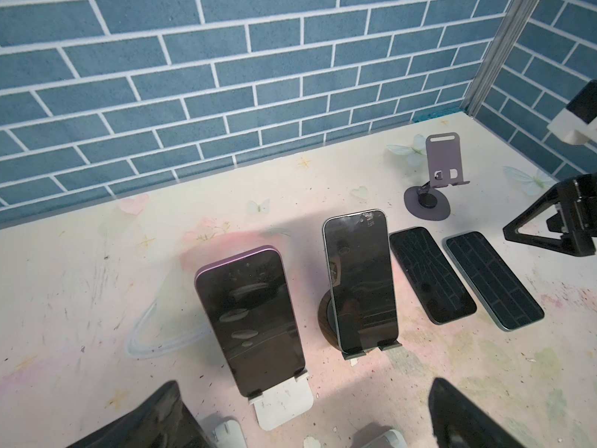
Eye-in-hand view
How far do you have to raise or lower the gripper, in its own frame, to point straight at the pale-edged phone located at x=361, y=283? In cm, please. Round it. Down 8 cm
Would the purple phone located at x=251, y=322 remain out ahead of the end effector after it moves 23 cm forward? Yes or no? No
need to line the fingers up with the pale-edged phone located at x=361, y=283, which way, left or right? Right
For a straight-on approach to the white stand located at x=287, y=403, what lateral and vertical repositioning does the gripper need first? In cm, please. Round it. Left 2 cm; down 20 cm
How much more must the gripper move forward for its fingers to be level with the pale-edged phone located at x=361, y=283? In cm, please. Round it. 16 cm
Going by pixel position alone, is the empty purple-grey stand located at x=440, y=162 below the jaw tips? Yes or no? No
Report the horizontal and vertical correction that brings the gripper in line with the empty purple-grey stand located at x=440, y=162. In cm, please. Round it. Right 22 cm; up 1 cm
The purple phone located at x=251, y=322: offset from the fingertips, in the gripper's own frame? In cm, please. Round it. Left 5 cm; down 7 cm; forward 10 cm
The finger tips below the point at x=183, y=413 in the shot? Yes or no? No
